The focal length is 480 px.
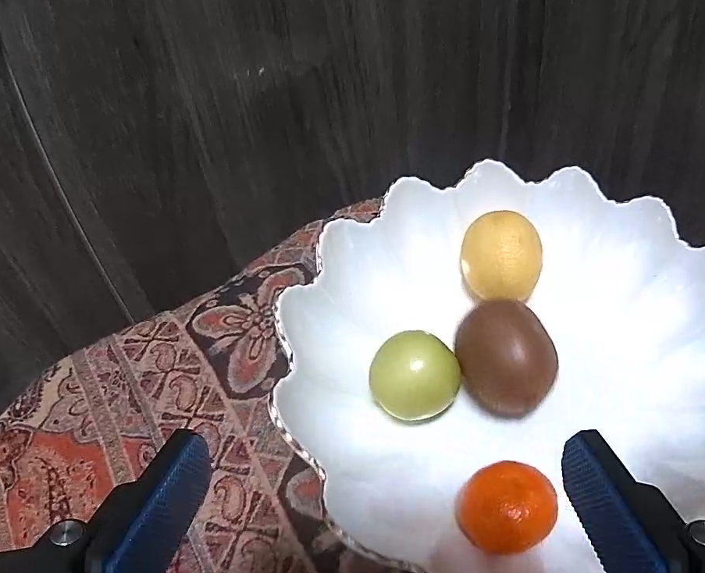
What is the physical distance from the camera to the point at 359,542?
0.161 m

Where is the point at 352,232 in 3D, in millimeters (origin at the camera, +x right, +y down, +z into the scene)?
(0, -33, 296)

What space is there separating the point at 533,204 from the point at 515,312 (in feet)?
0.358

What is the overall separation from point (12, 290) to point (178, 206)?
155 millimetres

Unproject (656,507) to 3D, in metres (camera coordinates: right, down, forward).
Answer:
(0.056, 0.041, 0.070)

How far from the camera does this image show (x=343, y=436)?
227mm

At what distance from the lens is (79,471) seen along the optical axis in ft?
0.844

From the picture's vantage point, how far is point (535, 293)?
0.313 meters

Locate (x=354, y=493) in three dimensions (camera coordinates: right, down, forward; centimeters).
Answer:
(0.0, 9.0, 19.7)

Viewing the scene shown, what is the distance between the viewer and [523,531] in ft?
0.594

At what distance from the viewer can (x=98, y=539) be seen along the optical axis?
0.219 ft

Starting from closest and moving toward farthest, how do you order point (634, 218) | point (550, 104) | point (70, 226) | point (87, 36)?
point (87, 36), point (634, 218), point (70, 226), point (550, 104)

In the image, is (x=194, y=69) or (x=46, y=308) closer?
(x=194, y=69)

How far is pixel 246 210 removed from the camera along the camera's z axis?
1.317ft

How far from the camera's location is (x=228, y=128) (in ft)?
1.144

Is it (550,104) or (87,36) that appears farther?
(550,104)

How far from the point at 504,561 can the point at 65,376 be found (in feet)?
1.040

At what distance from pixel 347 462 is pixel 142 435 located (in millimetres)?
144

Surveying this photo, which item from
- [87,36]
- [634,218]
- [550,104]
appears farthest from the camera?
[550,104]

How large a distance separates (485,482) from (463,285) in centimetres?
14.7

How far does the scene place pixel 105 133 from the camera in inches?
11.67

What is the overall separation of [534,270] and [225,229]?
254mm
